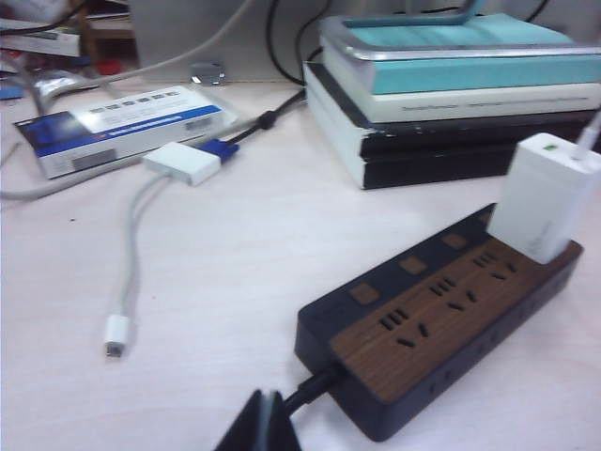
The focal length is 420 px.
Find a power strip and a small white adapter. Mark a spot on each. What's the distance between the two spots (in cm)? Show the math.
Power strip: at (409, 324), depth ≈ 22.6 cm
Small white adapter: at (549, 185), depth ≈ 24.9 cm
Difference across the image ≈ 11.5 cm
Depth difference = 24.9 - 22.6 = 2.3 cm
Total distance = √(difference across the image² + depth difference²) = √(11.5² + 2.3²) = 11.7 cm
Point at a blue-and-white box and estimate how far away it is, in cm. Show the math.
Location: (73, 140)
Edge pixels: (34, 150), (216, 106)
Apparent size = √((216 - 34)² + (150 - 106)²) = 187 px
Actual size ≈ 18.1 cm
Distance from the camera = focal length · actual size / apparent size = 420 · 18.1 / 187 = 40.7 cm
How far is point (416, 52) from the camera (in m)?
0.385
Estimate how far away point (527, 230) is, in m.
0.268
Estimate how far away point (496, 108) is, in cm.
41.4
